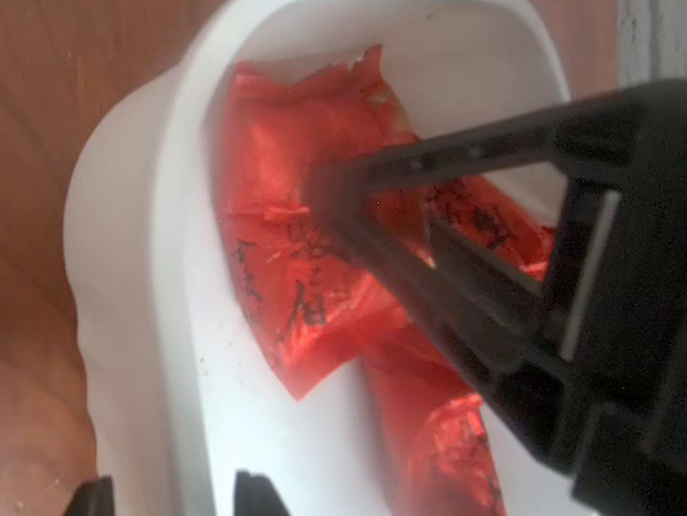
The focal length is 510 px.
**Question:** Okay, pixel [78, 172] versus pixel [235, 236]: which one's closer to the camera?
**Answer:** pixel [78, 172]

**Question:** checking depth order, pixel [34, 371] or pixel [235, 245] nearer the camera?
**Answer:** pixel [34, 371]

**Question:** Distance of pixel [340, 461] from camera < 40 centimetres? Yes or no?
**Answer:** Yes.

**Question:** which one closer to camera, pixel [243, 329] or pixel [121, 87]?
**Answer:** pixel [121, 87]

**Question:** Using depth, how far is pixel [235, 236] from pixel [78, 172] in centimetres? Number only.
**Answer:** 5.4

